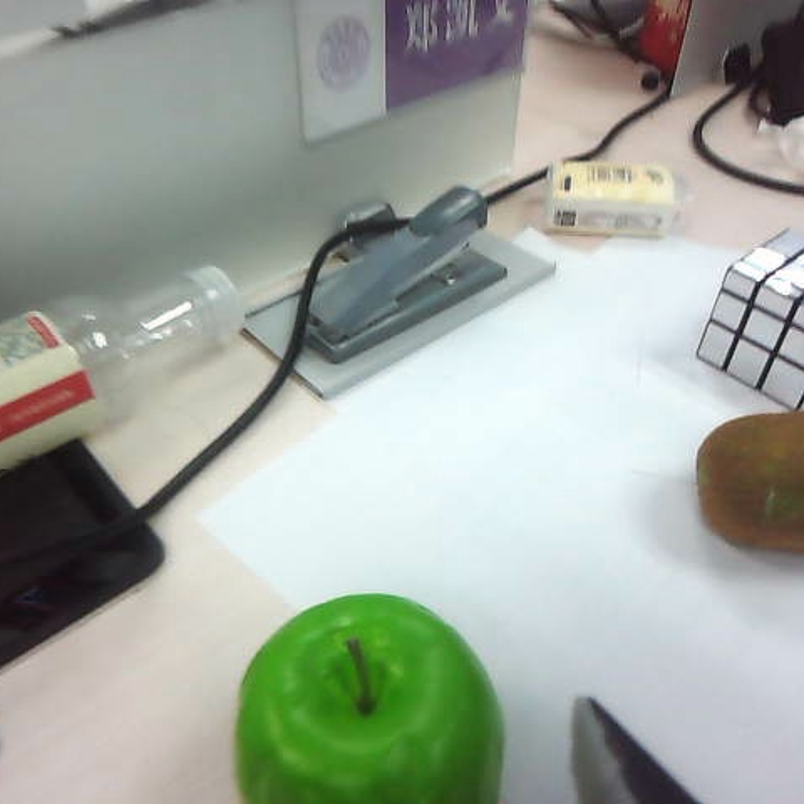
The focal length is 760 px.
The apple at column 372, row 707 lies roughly twelve centimetres from the fingertips.
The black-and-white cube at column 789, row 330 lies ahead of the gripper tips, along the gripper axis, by twenty-seven centimetres.
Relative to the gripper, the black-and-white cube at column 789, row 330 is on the right.
